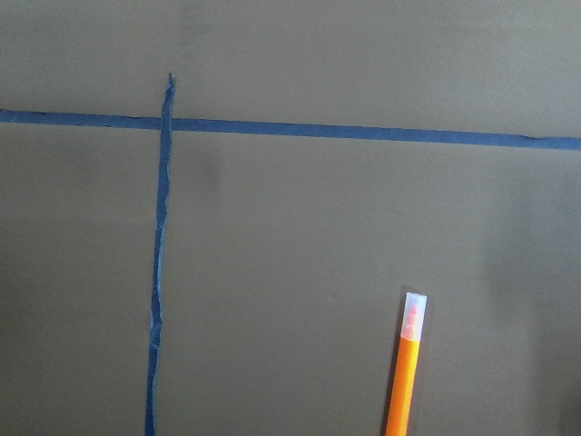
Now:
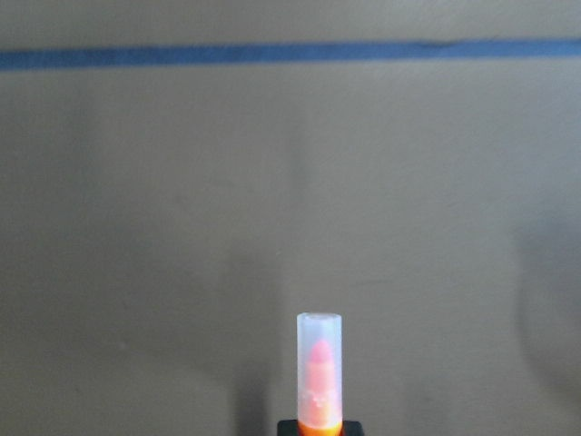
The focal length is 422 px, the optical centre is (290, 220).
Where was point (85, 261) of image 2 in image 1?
[313, 250]
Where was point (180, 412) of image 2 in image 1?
[359, 339]
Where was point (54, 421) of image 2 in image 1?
[291, 336]
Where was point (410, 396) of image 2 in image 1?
[490, 345]
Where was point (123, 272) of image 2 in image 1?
[334, 258]
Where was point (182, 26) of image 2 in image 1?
[377, 115]
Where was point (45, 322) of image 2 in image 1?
[289, 282]
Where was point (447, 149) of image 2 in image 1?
[529, 203]
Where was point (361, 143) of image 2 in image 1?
[478, 196]
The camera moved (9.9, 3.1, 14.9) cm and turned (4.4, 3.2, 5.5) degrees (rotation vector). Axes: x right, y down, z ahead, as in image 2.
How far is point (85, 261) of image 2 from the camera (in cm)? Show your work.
Match in image 1: (313, 250)
Lens distortion: small
Without the rotation = (313, 250) rotated by (-4.4, -3.2, -5.5) degrees = (294, 281)
Disparity in x = 294 - 85 = 209 px
Pixels from centre = 294 - 290 = 4 px
Depth = (focal length * move right - pixels from centre * move ahead) / disparity = (422 * 9.9 - 4 * 14.9) / 209 = (4177.8 - 59.6) / 209 = 4118.2 / 209 = 19.7 cm
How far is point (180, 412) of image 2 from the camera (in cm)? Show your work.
Match in image 1: (359, 339)
Lens distortion: small
Without the rotation = (359, 339) rotated by (-4.4, -3.2, -5.5) degrees = (349, 367)
Disparity in x = 349 - 180 = 169 px
Pixels from centre = 349 - 290 = 59 px
Depth = (focal length * move right - pixels from centre * move ahead) / disparity = (422 * 9.9 - 59 * 14.9) / 169 = (4177.8 - 879.1) / 169 = 3298.7 / 169 = 19.5 cm
